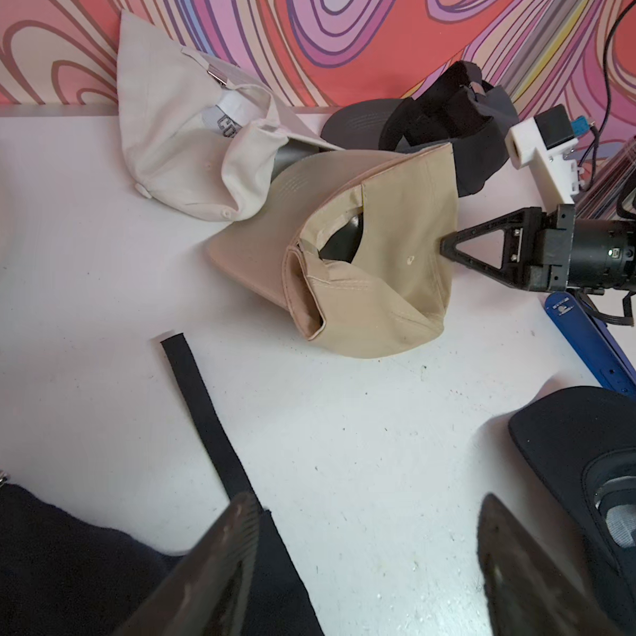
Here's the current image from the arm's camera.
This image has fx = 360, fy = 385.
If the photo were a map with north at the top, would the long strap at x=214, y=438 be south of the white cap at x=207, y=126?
yes
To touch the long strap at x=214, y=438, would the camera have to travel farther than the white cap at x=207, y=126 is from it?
no
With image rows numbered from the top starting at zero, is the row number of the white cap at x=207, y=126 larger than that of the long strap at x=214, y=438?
no
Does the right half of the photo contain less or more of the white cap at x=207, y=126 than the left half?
less
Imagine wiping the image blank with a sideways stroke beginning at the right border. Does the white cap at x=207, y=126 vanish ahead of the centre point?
no
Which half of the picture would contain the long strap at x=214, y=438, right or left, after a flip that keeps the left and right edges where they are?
left
